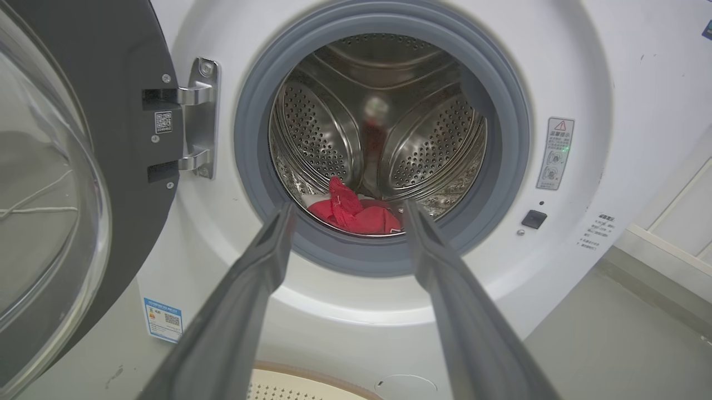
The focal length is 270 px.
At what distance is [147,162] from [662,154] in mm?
514

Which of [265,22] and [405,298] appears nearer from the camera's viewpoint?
[265,22]

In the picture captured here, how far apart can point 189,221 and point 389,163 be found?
498 mm

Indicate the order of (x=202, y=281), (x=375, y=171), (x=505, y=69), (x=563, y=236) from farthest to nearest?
(x=375, y=171), (x=202, y=281), (x=563, y=236), (x=505, y=69)

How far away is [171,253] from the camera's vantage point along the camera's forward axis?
0.391 m

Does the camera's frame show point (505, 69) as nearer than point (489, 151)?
Yes

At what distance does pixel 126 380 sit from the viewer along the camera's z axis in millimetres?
454

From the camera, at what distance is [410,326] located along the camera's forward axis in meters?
0.414

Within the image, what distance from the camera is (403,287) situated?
0.408 m

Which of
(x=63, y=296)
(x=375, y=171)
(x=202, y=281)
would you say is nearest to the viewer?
(x=63, y=296)

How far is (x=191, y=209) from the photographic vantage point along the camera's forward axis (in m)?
0.361

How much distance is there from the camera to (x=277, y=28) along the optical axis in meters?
0.268

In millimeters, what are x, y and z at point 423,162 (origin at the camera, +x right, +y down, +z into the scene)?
(181, -80, 727)

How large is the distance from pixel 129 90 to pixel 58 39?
0.056m

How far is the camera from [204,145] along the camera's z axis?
327 mm

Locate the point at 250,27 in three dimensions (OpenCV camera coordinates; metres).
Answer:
(-0.103, -0.165, 0.269)

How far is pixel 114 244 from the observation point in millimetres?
258

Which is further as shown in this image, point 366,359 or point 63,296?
point 366,359

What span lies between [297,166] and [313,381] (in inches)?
19.67

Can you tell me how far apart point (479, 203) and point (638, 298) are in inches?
58.30

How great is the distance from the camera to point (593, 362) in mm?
809

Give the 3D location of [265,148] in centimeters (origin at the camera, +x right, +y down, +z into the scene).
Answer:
(-11.8, -5.9, 36.4)

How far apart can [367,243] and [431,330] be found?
0.534 feet
